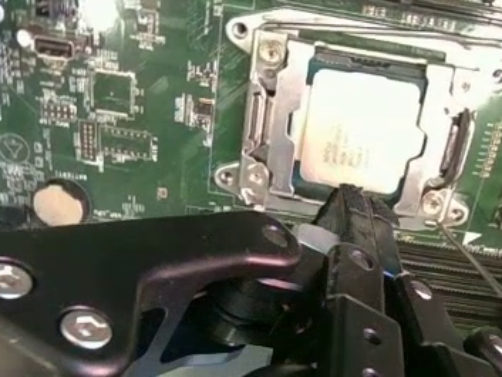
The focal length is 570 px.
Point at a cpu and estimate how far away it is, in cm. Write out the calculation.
Position in the image: (350, 127)
Edges: (303, 122), (424, 141)
Size in the image = √((424 - 303)² + (141 - 122)²) = 122 px
True size ≈ 4.5 cm
Distance from the camera = focal length · true size / size in the image = 570 · 4.5 / 122 = 21.0 cm
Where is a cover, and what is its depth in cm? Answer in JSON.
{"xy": [269, 127], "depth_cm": 20.8}
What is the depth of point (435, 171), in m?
0.213
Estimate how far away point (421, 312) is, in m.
0.117
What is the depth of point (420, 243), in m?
0.236
